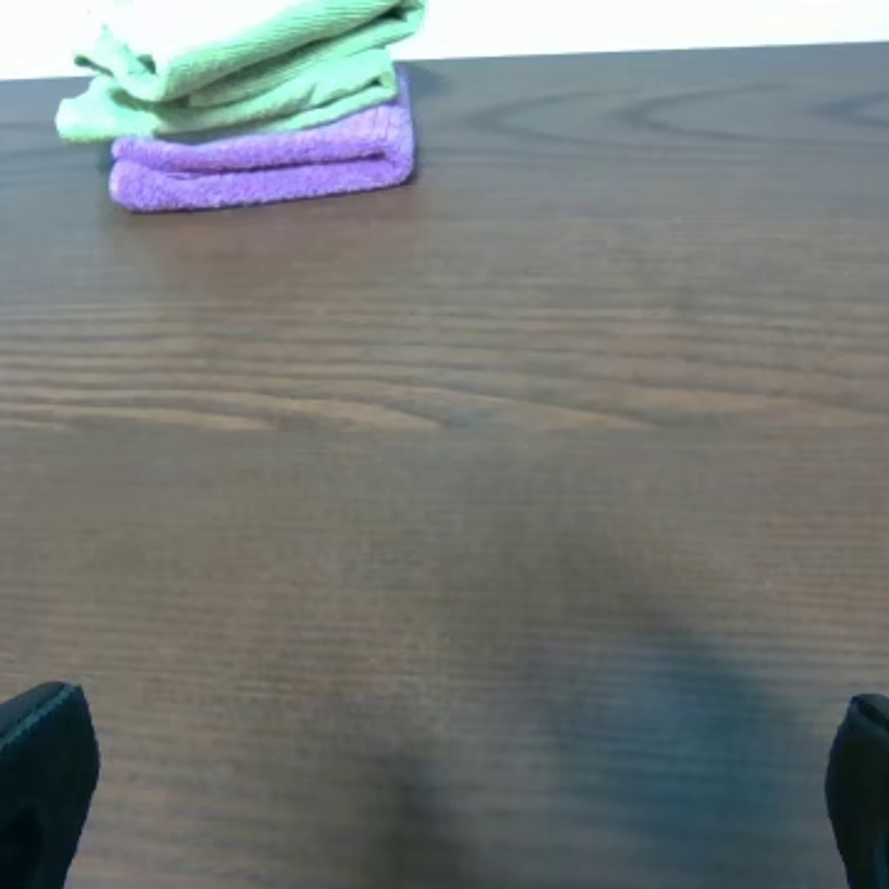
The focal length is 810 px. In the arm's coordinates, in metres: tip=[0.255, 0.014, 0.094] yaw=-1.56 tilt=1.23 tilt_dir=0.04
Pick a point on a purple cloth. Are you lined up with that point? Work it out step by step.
Purple cloth: pixel (354, 156)
Where the gripper would land if it went straight down: below the image
Offset right in the image ≈ -0.058 m
Offset up in the image ≈ 0.345 m
Image right, in the arm's axes = (cos(yaw), sin(yaw)) = (cos(-1.56), sin(-1.56)) = (0.011, -1.000)
Image up, in the arm's axes = (-sin(yaw), cos(yaw)) = (1.000, 0.011)
Move = offset right * image right + offset up * image up = -0.058 * (0.011, -1.000) + 0.345 * (1.000, 0.011) = (0.344, 0.062) m
Goal = tip + move = (0.255, 0.014) + (0.344, 0.062) = (0.599, 0.076) m
Length of the move = sqrt(0.344^2 + 0.062^2) = 0.350 m
Lined up (within 0.02 m)? 0.350 >= 0.02, so no
